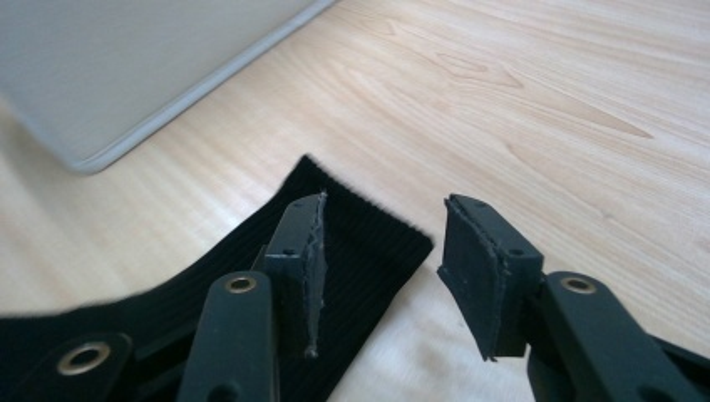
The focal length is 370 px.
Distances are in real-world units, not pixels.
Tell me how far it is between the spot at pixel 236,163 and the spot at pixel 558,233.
Approximately 16.4 centimeters
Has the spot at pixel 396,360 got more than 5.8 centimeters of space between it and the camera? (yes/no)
Yes
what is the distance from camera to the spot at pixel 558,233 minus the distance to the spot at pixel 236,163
Approximately -3.9 centimeters
